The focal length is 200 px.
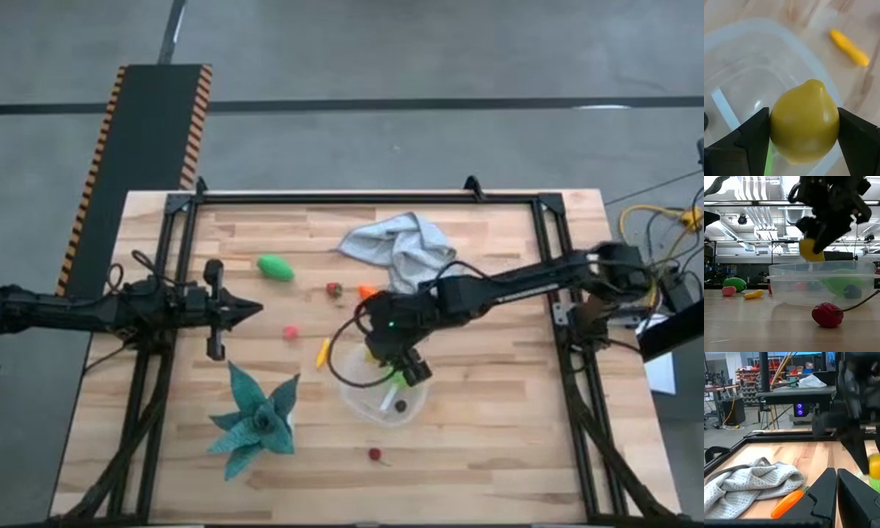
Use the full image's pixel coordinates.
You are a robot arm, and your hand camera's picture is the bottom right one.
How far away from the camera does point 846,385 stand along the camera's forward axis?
0.32 meters

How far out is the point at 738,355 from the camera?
15.081ft

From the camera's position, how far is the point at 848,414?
31.3 centimetres

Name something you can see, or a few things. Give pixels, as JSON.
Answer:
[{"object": "carrot", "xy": [787, 504]}]

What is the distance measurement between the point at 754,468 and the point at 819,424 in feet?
0.68

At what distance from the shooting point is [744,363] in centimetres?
464.9

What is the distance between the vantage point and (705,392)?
12.321 ft

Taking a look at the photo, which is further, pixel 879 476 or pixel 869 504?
pixel 879 476

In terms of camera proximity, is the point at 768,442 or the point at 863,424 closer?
the point at 863,424

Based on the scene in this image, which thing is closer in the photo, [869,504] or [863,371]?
[869,504]

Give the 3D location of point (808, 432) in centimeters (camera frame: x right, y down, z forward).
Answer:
(6.6, -2.6, 77.1)

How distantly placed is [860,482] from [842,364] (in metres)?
0.28

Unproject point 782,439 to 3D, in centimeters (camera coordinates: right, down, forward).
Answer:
(-3.2, -0.2, 76.7)

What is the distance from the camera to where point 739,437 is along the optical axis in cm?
318.9

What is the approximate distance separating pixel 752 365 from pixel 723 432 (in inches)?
75.82

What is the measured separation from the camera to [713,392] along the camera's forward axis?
374.7 cm

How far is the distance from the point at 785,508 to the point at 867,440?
0.43 meters

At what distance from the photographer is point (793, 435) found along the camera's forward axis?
76.8cm
